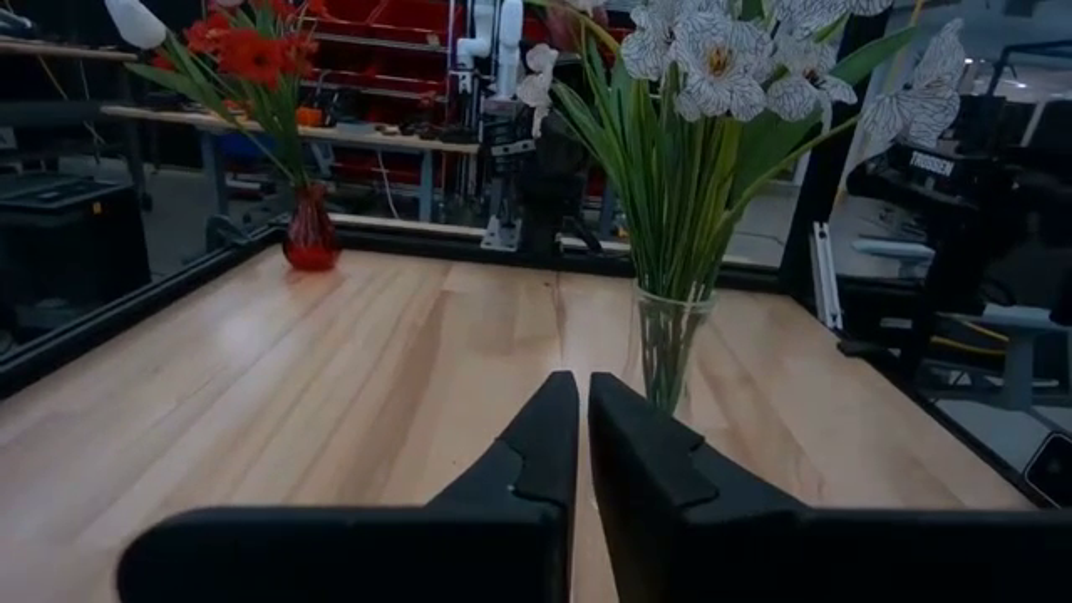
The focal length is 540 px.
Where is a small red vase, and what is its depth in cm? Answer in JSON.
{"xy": [310, 245], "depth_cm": 65.5}
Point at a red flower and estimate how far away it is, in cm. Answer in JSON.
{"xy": [252, 56], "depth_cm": 50.9}
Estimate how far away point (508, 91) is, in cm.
269.3
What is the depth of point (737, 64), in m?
0.18
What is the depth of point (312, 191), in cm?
64.6
